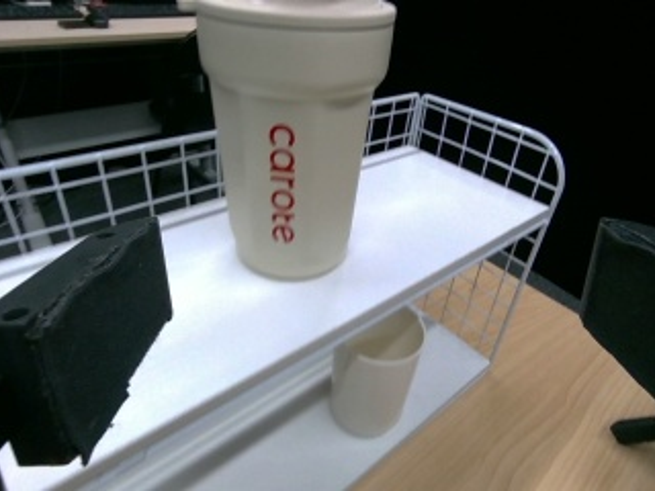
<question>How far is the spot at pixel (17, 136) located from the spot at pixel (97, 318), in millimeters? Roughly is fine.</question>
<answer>approx 2003 mm</answer>
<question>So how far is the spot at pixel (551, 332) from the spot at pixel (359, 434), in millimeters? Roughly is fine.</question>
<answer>It comes to 291 mm.</answer>
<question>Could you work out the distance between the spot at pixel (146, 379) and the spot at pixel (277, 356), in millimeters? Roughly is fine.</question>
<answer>Approximately 57 mm.</answer>
